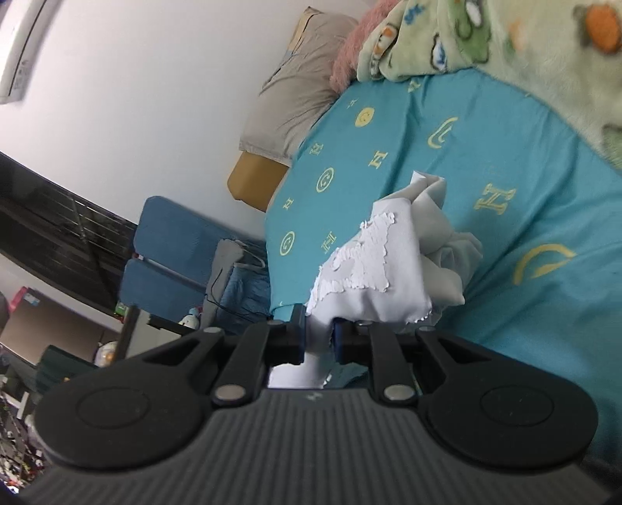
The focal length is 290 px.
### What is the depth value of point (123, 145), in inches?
43.3 inches

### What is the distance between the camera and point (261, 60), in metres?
1.039 metres

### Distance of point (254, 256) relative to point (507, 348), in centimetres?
110.8 centimetres

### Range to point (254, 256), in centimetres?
122.7 centimetres

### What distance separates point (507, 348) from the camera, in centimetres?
21.3 centimetres

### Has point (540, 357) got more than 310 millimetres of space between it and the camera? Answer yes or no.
no

